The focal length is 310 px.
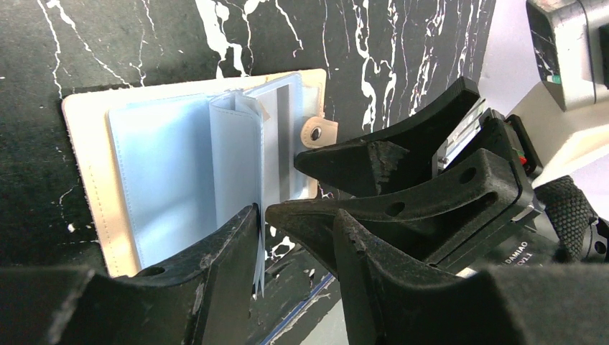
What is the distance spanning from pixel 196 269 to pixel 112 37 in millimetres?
106

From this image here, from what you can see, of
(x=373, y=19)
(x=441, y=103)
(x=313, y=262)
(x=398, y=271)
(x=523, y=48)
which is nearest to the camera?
(x=398, y=271)

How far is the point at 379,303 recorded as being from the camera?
0.06 meters

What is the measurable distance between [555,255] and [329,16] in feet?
0.64

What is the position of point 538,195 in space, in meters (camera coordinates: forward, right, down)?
(0.157, 0.123, 0.010)

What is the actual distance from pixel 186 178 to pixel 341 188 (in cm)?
10.9

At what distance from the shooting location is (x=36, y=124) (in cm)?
11.5

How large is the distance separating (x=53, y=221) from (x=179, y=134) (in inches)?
2.52

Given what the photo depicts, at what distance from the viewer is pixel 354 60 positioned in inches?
9.96

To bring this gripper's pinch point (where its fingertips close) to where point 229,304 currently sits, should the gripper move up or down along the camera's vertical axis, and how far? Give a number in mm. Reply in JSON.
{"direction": "down", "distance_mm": 19}

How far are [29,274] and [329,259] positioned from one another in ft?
0.51

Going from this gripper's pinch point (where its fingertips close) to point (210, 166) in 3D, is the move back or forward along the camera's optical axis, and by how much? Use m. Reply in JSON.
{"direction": "forward", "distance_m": 0.023}

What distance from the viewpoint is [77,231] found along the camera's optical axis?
13.6 cm

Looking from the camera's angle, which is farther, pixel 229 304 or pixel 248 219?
pixel 248 219

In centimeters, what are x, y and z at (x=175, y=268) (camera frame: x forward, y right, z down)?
(7.6, -3.0, 2.3)

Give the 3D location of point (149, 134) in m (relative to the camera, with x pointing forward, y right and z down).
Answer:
(0.143, -0.069, -0.019)

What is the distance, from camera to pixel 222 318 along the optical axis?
0.08m

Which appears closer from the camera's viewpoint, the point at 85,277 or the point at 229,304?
the point at 85,277

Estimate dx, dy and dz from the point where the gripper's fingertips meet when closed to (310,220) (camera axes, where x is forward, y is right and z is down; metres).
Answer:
(0.018, 0.009, 0.006)

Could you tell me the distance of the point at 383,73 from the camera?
0.966 feet

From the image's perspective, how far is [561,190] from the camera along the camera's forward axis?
15.9cm

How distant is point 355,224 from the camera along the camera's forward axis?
0.12m

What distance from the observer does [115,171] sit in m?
0.14

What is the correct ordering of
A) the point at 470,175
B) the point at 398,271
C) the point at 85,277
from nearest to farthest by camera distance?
the point at 85,277
the point at 398,271
the point at 470,175

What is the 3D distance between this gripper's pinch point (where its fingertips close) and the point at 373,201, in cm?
3.8

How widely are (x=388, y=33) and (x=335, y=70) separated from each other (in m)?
0.08

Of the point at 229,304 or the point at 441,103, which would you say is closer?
the point at 229,304
